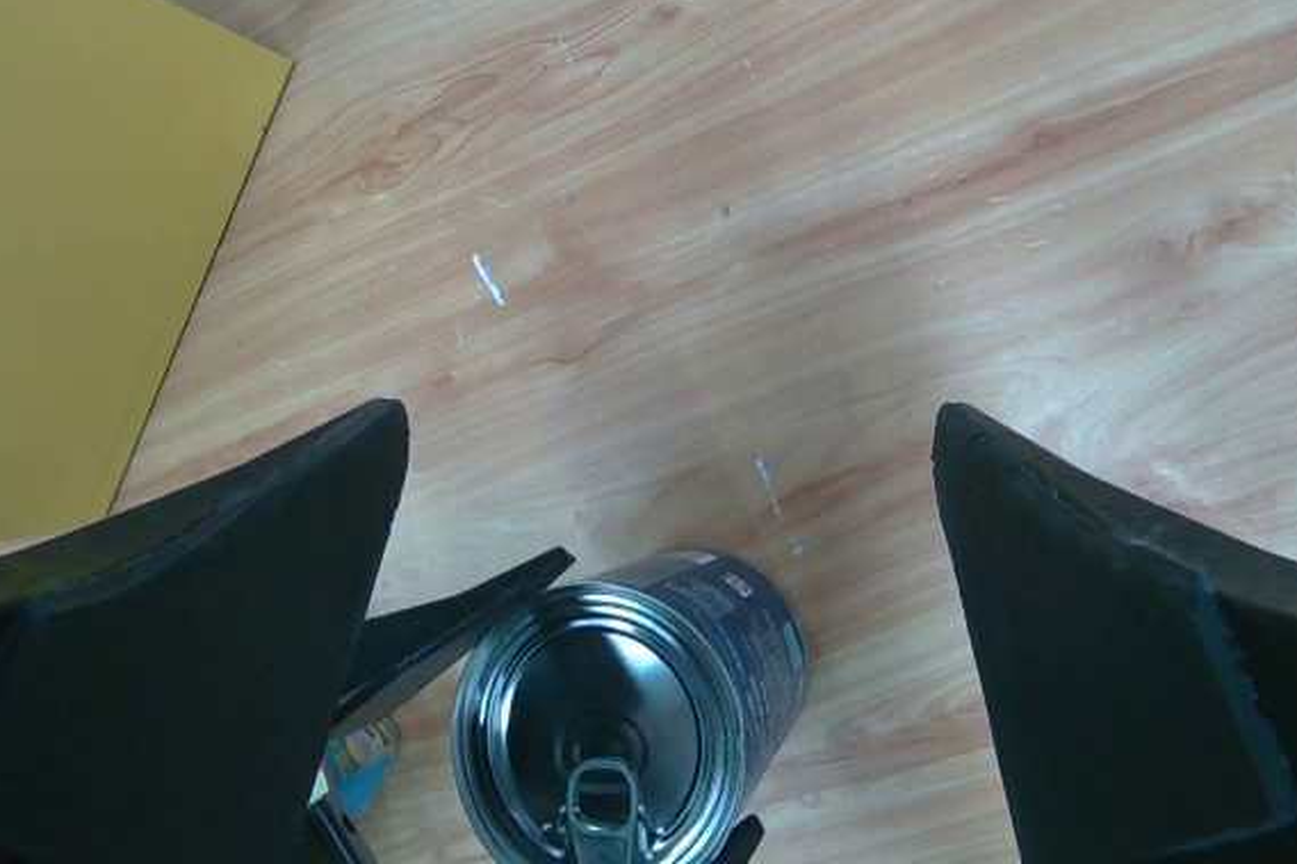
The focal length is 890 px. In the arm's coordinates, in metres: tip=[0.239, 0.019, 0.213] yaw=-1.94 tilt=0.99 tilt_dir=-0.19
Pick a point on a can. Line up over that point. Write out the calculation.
Can: pixel (627, 710)
Spot straight below the gripper: (819, 414)
Error right in the image ≈ -0.034 m
Error up in the image ≈ -0.074 m
Image right, in the arm's axes = (cos(yaw), sin(yaw)) = (cos(-1.94), sin(-1.94)) = (-0.361, -0.933)
Image up, in the arm's axes = (-sin(yaw), cos(yaw)) = (0.933, -0.361)
Move = error right × image right + error up × image up = -0.034 × (-0.361, -0.933) + (-0.074) × (0.933, -0.361) = (-0.057, 0.058) m
New position = tip + move = (0.239, 0.019) + (-0.057, 0.058) = (0.182, 0.077) m
Distance to move = √((-0.057)² + 0.058²) = 0.081 m
Lined up before the move (within 0.02 m)? 0.081 ≥ 0.02, so no
